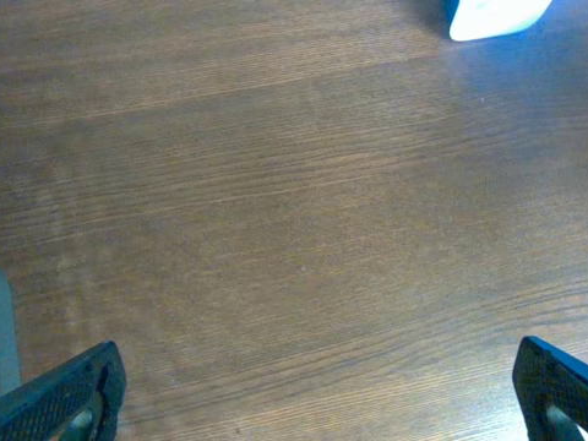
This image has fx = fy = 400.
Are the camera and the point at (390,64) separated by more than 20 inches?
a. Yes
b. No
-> b.
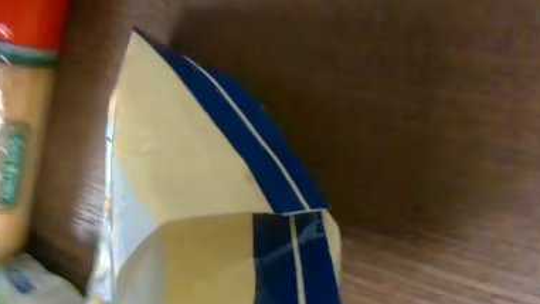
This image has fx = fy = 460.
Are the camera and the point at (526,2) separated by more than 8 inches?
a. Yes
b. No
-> b.
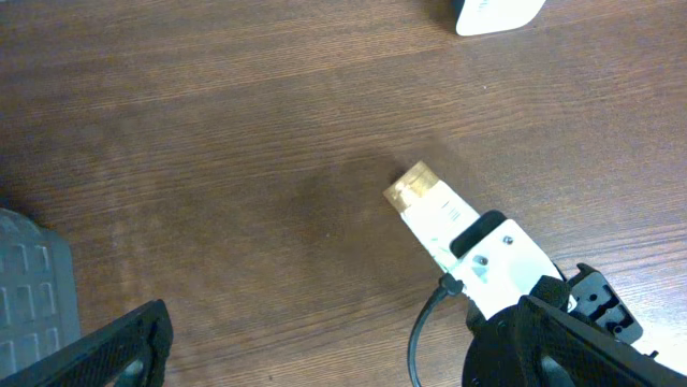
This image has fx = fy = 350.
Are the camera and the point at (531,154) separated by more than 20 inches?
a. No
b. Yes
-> a.
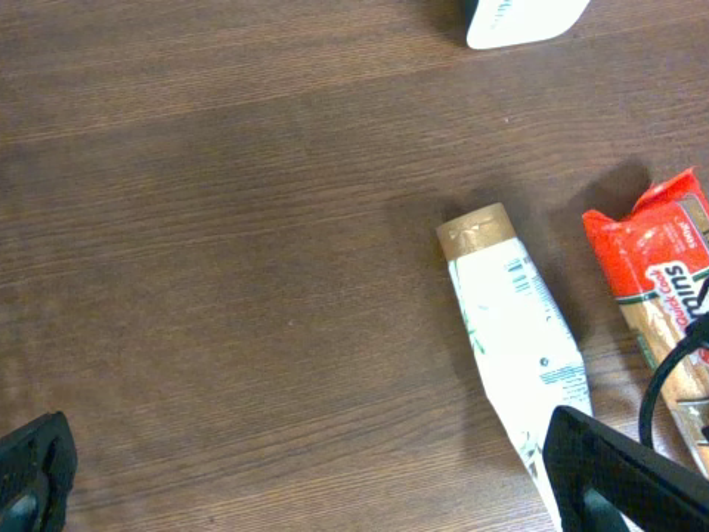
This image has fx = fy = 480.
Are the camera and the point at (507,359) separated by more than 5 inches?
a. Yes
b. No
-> a.
